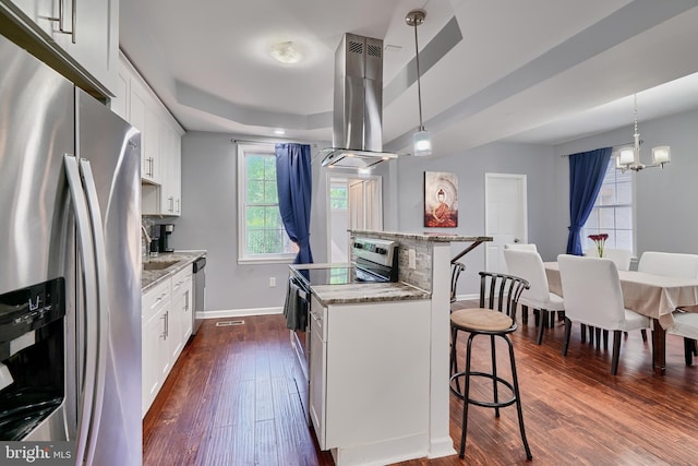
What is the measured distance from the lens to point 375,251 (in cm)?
242

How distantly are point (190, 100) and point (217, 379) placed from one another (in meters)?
2.77

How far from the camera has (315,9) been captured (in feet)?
7.14

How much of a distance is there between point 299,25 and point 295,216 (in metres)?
2.58

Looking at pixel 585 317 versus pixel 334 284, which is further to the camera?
pixel 585 317

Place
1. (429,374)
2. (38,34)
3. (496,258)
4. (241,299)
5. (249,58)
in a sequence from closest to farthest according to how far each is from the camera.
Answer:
(38,34)
(429,374)
(249,58)
(241,299)
(496,258)

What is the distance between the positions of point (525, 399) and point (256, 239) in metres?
3.65

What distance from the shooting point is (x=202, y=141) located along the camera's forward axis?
439 cm

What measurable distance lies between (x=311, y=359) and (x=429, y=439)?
79cm

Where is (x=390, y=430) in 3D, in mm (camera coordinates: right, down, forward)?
(226, 1061, 1763)

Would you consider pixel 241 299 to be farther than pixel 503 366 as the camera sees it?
Yes

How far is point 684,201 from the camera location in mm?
4332

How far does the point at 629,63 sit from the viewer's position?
2131 mm

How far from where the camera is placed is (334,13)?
2223mm

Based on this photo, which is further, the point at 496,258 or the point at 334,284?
the point at 496,258

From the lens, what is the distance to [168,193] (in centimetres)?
371

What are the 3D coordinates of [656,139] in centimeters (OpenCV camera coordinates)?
(433, -132, 462)

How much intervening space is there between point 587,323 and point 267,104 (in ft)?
13.5

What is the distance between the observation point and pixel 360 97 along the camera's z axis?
2566 mm

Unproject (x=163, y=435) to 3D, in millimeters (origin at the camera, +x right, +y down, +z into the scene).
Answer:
(-1127, 1229, 1987)

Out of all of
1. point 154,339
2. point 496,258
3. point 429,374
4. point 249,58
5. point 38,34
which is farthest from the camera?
point 496,258

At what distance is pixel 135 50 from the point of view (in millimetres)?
2334

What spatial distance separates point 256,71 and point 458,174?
3.73 m
